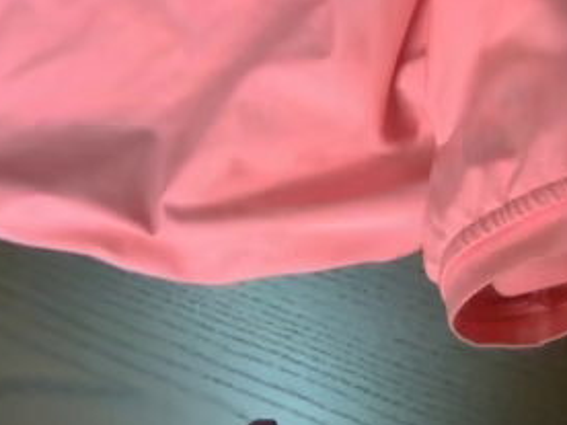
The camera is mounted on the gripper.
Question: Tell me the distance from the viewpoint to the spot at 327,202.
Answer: 26.1 cm from the camera.

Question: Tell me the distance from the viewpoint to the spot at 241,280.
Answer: 29.1 cm from the camera.

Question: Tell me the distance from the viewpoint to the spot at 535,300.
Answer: 22.0 cm from the camera.

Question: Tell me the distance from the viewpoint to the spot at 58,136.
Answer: 30.3 cm from the camera.

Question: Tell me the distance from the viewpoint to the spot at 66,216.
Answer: 30.1 cm from the camera.

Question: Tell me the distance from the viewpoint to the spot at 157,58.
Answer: 28.1 cm from the camera.

